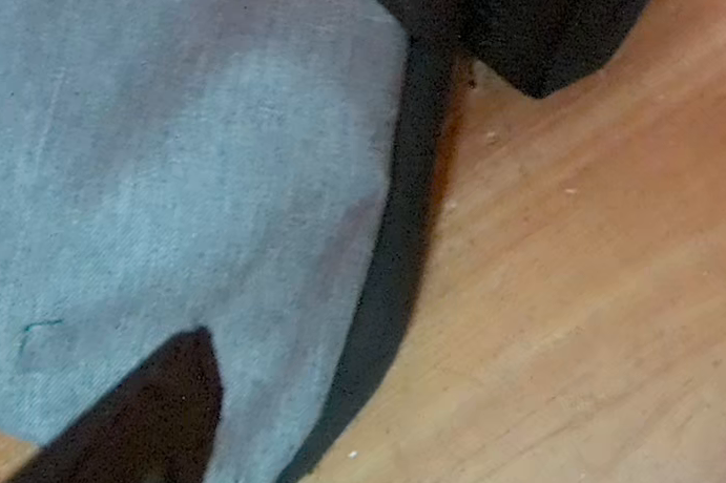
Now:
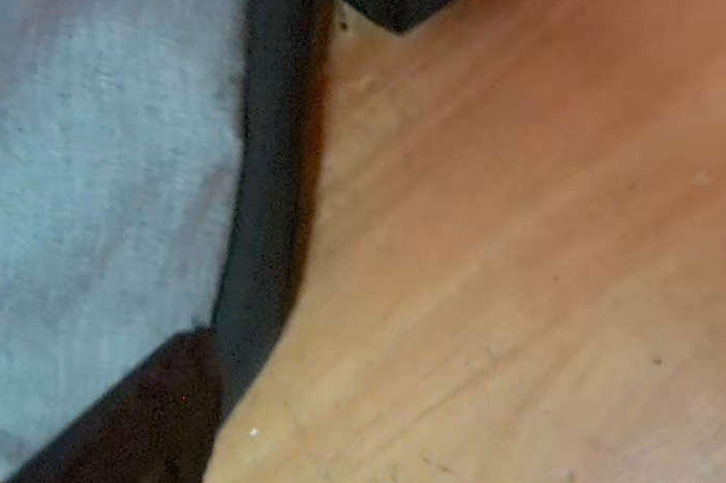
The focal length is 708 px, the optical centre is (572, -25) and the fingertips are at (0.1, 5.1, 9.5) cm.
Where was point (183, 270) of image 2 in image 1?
[325, 294]
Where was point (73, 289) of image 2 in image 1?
[210, 301]
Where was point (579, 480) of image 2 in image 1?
out of view
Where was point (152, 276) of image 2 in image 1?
[291, 297]
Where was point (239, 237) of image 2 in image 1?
[376, 269]
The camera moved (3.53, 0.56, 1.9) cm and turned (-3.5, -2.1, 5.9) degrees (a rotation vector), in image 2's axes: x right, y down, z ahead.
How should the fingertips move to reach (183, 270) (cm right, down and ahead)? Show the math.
Same point in image 1: (325, 294)
Lens distortion: small
Corrected for the turn = (325, 294) rotated by (3.5, 2.1, -5.9) degrees = (390, 261)
Parallax in x = 390 − 183 = 207 px
Pixels from centre = 390 − 572 = -182 px
Depth = (focal length × move right − pixels from centre × move ahead) ÷ parallax = (708 × 3.53 − (-182) × 1.9) ÷ 207 = (2499.24 − (-345.8)) ÷ 207 = 2845.04 ÷ 207 = 13.7 cm
Right of the camera ≈ -7.5 cm
Down from the camera ≈ 5.4 cm
Offset = (right, down, depth) − fingertips = (-7.5, 5.4, 13.7) − (0.1, 5.1, 9.5) = (-7.6, 0.3, 4.2) cm
Between the fingers? no
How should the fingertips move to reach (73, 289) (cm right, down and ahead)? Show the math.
Same point in image 1: (210, 301)
Lens distortion: small
Corrected for the turn = (210, 301) rotated by (3.5, 2.1, -5.9) degrees = (283, 277)
Parallax in x = 283 − 73 = 210 px
Pixels from centre = 283 − 572 = -289 px
Depth = (focal length × move right − pixels from centre × move ahead) ÷ parallax = (708 × 3.53 − (-289) × 1.9) ÷ 210 = (2499.24 − (-549.1)) ÷ 210 = 3048.34 ÷ 210 = 14.5 cm
Right of the camera ≈ -10.3 cm
Down from the camera ≈ 6.0 cm
Offset = (right, down, depth) − fingertips = (-10.3, 6.0, 14.5) − (0.1, 5.1, 9.5) = (-10.4, 0.9, 5.0) cm
Between the fingers? no
